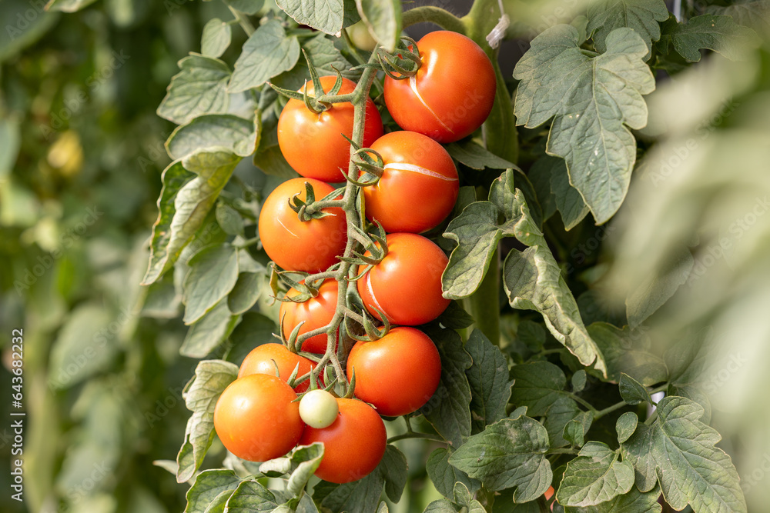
pixel x=387, y=381 observed depth:
443mm.
the cluster of red tomatoes camera distance:
444mm.
the tomato leaf at x=587, y=108 / pixel x=695, y=379 distance:
175mm.
the ripe red tomato at x=444, y=88 depth:
462mm.
camera depth of the tomato leaf at x=587, y=108:
442mm.
distance from camera to pixel x=299, y=138:
481mm.
pixel x=695, y=379 depth value:
477mm.
pixel x=414, y=384 depth:
449mm.
